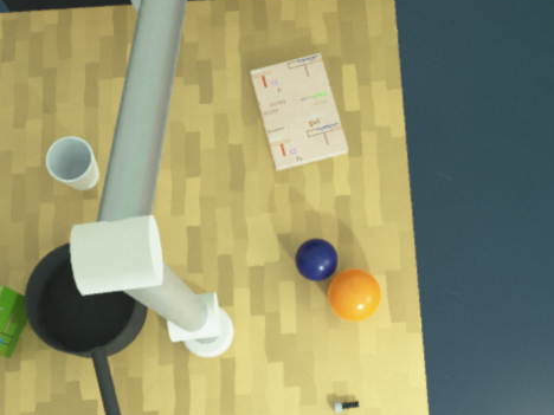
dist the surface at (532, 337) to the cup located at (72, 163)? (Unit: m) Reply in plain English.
Around 1.13 m, point to point.
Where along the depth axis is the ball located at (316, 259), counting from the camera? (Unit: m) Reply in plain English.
Its depth is about 1.35 m.
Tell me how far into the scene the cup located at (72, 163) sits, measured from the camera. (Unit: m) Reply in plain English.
Looks like 1.47 m.
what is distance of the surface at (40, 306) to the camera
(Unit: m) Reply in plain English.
The depth is 1.39 m.
